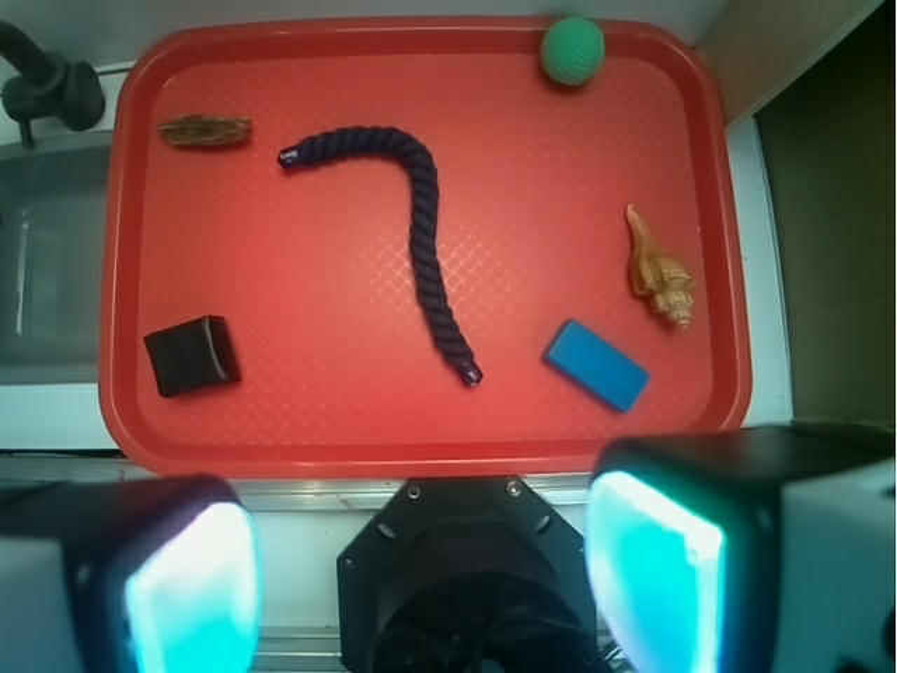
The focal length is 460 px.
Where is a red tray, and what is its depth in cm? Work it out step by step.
Pixel: (351, 421)
Endpoints: (106, 250), (738, 245)
Size in pixels = √((738 − 106)² + (250 − 245)²) = 632 px
True size ≈ 40.0 cm
Distance from the camera = focal length × true size ÷ size in pixels = 460 × 40.0 ÷ 632 = 29.1 cm
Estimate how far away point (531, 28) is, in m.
0.294
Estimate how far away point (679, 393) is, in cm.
28.7
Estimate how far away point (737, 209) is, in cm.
29.8
